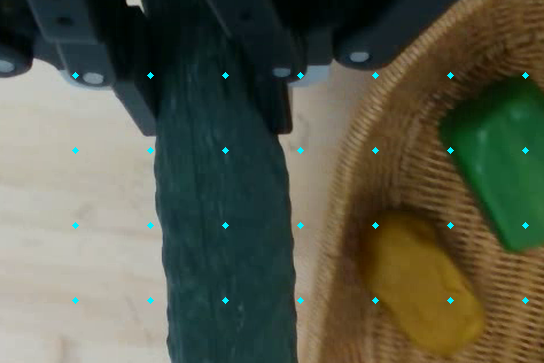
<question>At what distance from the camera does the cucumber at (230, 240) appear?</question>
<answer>~17.5 centimetres</answer>
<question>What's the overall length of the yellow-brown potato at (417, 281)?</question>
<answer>~9.0 centimetres</answer>
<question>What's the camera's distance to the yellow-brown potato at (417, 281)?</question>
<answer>~36.7 centimetres</answer>
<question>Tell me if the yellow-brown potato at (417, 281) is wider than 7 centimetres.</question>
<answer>No</answer>
